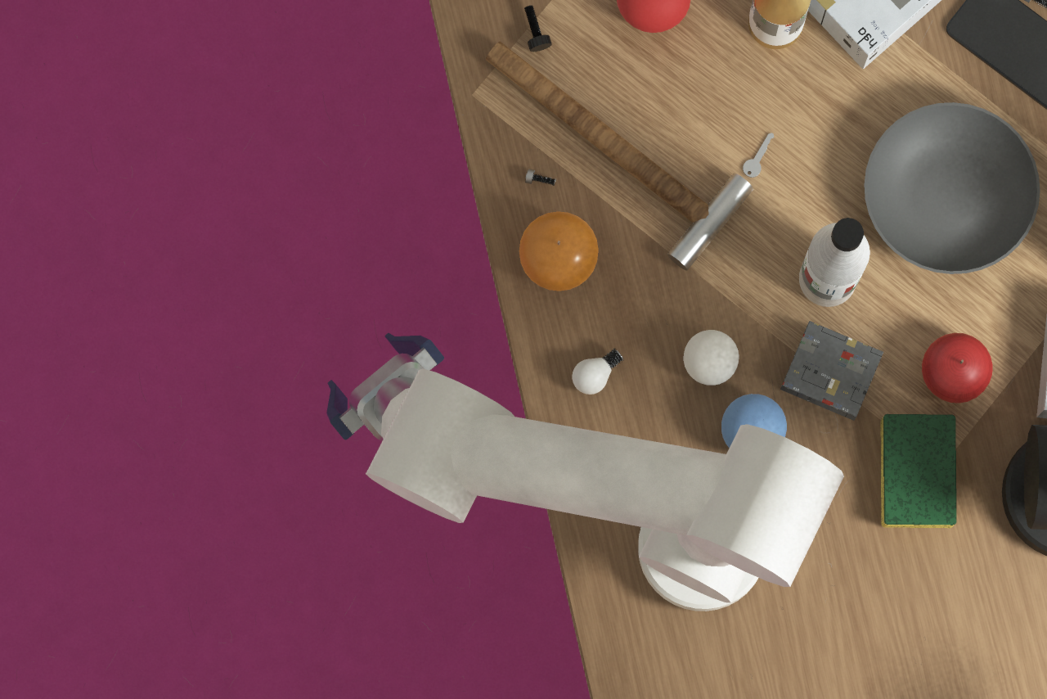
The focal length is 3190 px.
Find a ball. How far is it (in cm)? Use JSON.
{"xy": [711, 357], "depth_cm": 323.8}
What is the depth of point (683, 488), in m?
2.77
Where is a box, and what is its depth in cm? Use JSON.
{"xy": [832, 371], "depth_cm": 326.3}
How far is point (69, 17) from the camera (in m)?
4.20
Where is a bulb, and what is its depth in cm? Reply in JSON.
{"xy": [595, 372], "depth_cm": 325.7}
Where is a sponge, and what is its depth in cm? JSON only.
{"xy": [918, 471], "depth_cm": 324.0}
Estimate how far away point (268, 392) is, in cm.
411.1
